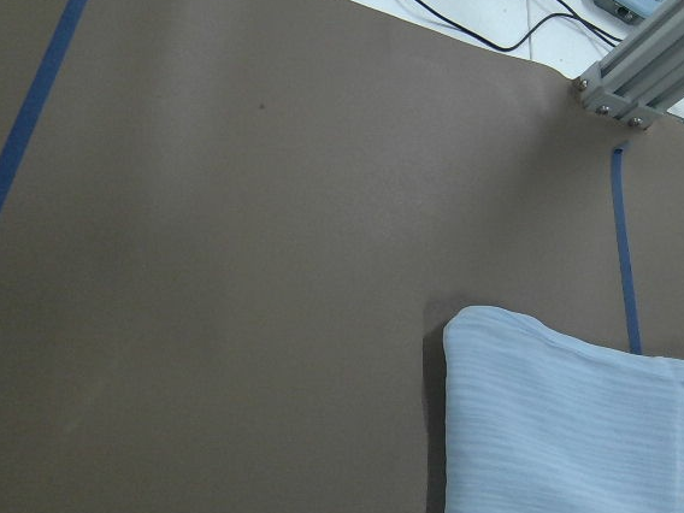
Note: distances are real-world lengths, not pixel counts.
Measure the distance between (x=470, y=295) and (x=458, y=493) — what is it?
11.6 centimetres

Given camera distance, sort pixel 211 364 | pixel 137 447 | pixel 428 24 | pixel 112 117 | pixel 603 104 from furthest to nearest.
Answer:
pixel 428 24 → pixel 603 104 → pixel 112 117 → pixel 211 364 → pixel 137 447

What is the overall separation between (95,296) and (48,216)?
0.162 ft

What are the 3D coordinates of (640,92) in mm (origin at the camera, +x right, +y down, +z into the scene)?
(228, -126, 426)

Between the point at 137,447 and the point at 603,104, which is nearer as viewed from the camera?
the point at 137,447

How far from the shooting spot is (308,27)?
1.278ft

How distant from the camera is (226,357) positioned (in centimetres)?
28.8

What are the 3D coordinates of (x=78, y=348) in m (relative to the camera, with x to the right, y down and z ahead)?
(-0.125, 0.044, 0.267)

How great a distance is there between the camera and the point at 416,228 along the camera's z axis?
355 millimetres

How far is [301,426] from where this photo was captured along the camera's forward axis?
28.7cm

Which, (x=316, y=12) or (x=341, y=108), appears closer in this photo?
(x=341, y=108)

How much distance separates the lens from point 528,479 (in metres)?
0.316

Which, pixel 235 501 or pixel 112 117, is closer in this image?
pixel 235 501

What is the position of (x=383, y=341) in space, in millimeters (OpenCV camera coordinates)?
(24, 48, 319)

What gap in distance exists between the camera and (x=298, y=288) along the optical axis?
0.314 m

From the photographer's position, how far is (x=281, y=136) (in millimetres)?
348

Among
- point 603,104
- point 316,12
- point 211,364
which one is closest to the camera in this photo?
point 211,364

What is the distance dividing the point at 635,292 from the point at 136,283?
13.04 inches

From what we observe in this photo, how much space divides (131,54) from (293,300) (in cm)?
17.8

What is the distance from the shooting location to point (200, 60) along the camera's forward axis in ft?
1.148

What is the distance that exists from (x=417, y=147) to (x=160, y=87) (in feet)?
0.550

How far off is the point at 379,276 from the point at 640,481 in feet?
0.662

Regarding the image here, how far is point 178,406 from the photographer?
0.271 meters
